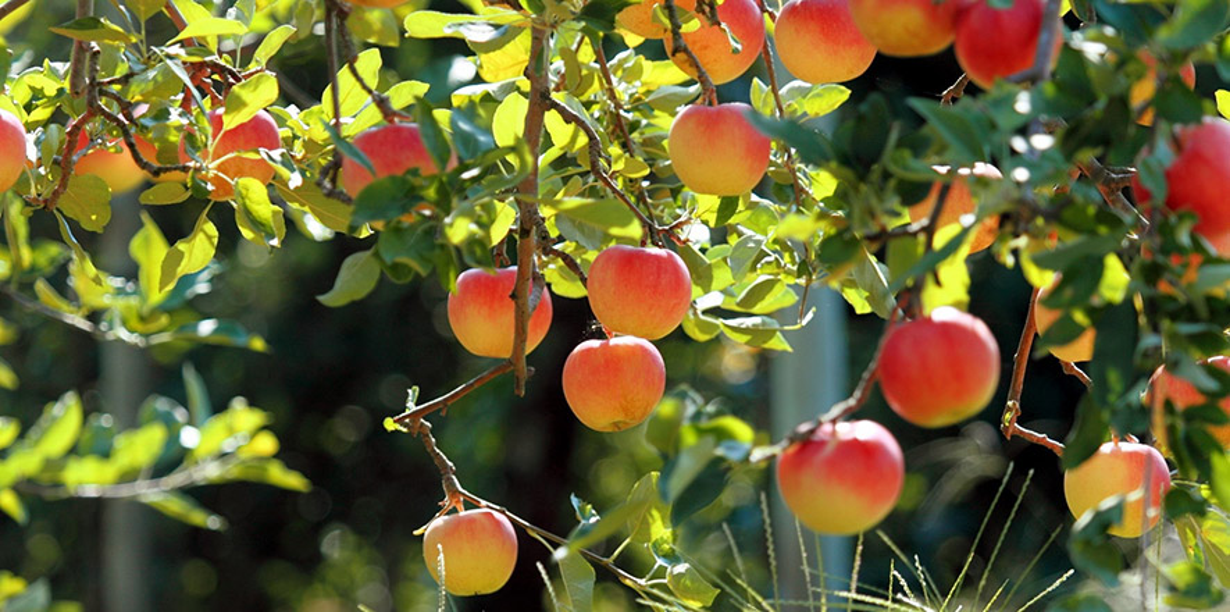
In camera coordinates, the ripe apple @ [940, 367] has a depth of four feet.
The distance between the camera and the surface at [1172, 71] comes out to four feet.
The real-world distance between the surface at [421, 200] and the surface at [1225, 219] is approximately two feet.
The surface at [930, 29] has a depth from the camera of four feet.
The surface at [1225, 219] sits four feet from the camera.
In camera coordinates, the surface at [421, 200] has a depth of five feet.
